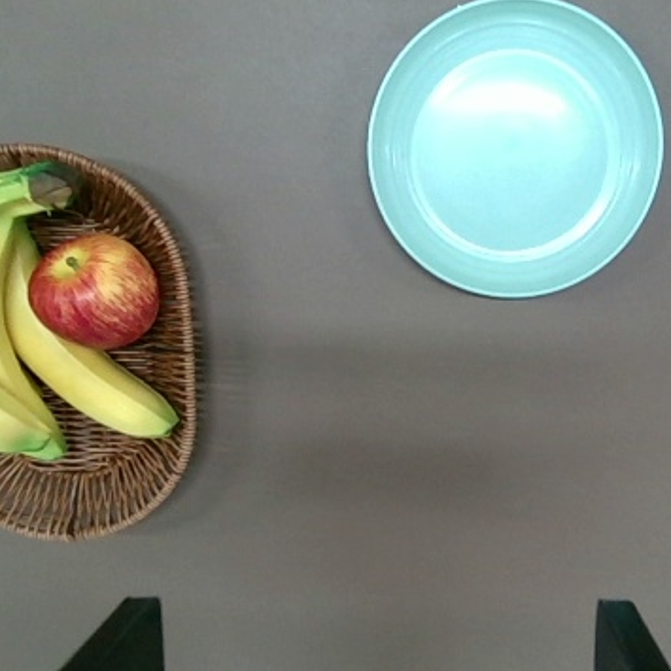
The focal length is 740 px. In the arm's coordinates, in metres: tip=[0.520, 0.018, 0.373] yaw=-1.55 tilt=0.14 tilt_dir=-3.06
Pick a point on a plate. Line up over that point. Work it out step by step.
Plate: at (516, 140)
Going straight down, the gripper lands at: (408, 305)
Gap right in the picture: about 0.077 m
Gap up in the picture: about 0.114 m
Picture right, in the arm's axes = (cos(yaw), sin(yaw)) = (cos(-1.55), sin(-1.55)) = (0.021, -1.000)
Picture up, in the arm's axes = (-sin(yaw), cos(yaw)) = (1.000, 0.021)
Move = gap right * picture right + gap up * picture up = 0.077 * (0.021, -1.000) + 0.114 * (1.000, 0.021) = (0.116, -0.075) m
New position = tip + move = (0.520, 0.018) + (0.116, -0.075) = (0.636, -0.057) m
Length of the move = sqrt(0.116^2 + (-0.075)^2) = 0.138 m
Lined up already (within 0.02 m)? 0.138 >= 0.02, so no
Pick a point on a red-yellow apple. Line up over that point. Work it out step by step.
Red-yellow apple: at (95, 292)
Going straight down, the gripper lands at: (408, 305)
Gap right in the picture: about -0.195 m
Gap up in the picture: about 0.026 m
Picture right, in the arm's axes = (cos(yaw), sin(yaw)) = (cos(-1.55), sin(-1.55)) = (0.021, -1.000)
Picture up, in the arm's axes = (-sin(yaw), cos(yaw)) = (1.000, 0.021)
Move = gap right * picture right + gap up * picture up = -0.195 * (0.021, -1.000) + 0.026 * (1.000, 0.021) = (0.022, 0.196) m
New position = tip + move = (0.520, 0.018) + (0.022, 0.196) = (0.542, 0.214) m
Length of the move = sqrt(0.022^2 + 0.196^2) = 0.197 m
Lined up already (within 0.02 m)? 0.197 >= 0.02, so no
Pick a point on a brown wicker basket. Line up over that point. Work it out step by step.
Brown wicker basket: at (112, 477)
Going straight down, the gripper lands at: (408, 305)
Gap right in the picture: about -0.223 m
Gap up in the picture: about -0.122 m
Picture right, in the arm's axes = (cos(yaw), sin(yaw)) = (cos(-1.55), sin(-1.55)) = (0.021, -1.000)
Picture up, in the arm's axes = (-sin(yaw), cos(yaw)) = (1.000, 0.021)
Move = gap right * picture right + gap up * picture up = -0.223 * (0.021, -1.000) + (-0.122) * (1.000, 0.021) = (-0.127, 0.220) m
New position = tip + move = (0.520, 0.018) + (-0.127, 0.220) = (0.393, 0.238) m
Length of the move = sqrt((-0.127)^2 + 0.220^2) = 0.254 m
Lined up already (within 0.02 m)? 0.254 >= 0.02, so no
